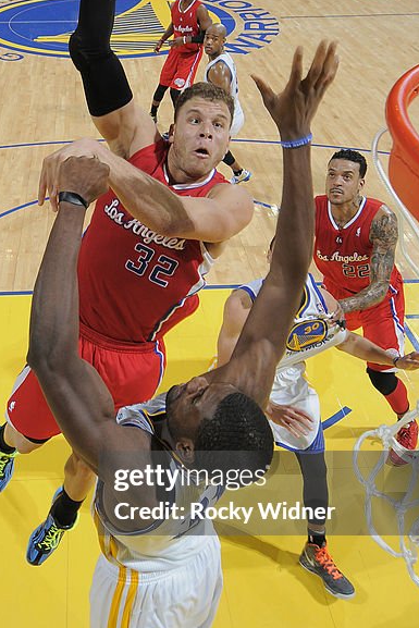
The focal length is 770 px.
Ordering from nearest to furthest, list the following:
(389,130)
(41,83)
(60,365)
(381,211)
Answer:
(60,365)
(389,130)
(381,211)
(41,83)

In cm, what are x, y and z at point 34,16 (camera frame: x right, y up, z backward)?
(-268, 455, -1156)

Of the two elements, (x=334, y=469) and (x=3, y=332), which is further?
(x=3, y=332)

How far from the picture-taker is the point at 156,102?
7.89m

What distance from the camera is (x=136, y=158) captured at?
9.92 ft

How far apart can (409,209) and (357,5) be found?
10965 mm

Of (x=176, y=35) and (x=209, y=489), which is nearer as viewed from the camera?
(x=209, y=489)

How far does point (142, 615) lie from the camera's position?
6.40 ft

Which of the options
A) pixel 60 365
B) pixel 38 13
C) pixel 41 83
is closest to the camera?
pixel 60 365

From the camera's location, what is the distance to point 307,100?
192cm

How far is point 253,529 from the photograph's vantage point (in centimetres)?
371

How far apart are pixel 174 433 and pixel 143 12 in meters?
11.1

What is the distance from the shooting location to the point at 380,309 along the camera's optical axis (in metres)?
3.97

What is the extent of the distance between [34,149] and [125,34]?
4159mm

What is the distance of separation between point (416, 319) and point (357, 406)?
106cm

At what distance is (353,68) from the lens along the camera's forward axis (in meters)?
9.71

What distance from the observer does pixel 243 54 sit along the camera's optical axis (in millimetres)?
9984

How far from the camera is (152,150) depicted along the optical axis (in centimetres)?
303

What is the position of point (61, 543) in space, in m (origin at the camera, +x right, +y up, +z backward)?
(-0.69, -1.06, -3.52)

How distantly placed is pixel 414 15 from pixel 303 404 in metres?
10.3

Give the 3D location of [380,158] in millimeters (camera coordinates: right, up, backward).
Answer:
(1618, 1479, -7334)

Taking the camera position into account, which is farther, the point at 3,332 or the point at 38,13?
the point at 38,13

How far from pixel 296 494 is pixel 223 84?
333 cm
